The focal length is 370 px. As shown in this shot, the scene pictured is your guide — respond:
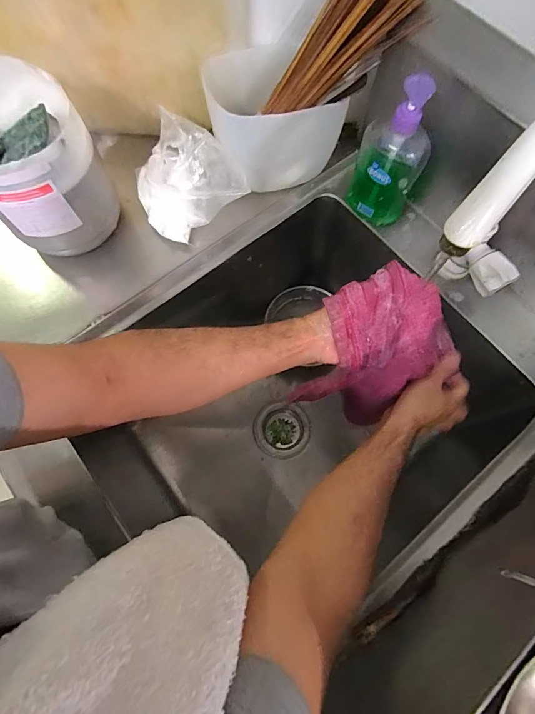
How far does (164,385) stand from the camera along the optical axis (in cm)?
34.9

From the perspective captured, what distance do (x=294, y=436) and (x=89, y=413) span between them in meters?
0.55

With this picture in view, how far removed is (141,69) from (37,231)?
0.27 metres

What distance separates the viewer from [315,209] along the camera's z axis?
0.59 meters

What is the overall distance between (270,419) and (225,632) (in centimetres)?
59.3

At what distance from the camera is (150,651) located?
0.17 m

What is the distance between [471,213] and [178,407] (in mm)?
297

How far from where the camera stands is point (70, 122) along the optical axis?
392mm

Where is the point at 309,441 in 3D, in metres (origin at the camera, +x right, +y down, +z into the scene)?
(0.085, 0.172, 0.765)

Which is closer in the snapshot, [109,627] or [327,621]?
[109,627]

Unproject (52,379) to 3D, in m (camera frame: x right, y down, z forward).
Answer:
(-0.159, 0.016, 0.276)

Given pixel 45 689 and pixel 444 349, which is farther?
pixel 444 349

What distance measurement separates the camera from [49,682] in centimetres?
13.0

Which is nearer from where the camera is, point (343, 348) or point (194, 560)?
point (194, 560)

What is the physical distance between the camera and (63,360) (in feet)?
0.96

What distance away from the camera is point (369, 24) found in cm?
41.0

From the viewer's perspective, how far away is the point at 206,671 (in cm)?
17.7

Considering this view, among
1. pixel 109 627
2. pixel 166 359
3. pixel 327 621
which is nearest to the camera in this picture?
pixel 109 627

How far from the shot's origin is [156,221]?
52.6 centimetres

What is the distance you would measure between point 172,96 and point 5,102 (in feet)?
0.70

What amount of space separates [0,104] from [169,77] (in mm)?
213

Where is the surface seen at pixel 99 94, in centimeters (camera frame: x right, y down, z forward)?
(-24.7, -38.5, 54.9)

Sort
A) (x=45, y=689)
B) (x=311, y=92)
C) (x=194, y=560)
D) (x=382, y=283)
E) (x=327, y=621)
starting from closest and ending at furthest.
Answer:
(x=45, y=689) → (x=194, y=560) → (x=327, y=621) → (x=382, y=283) → (x=311, y=92)
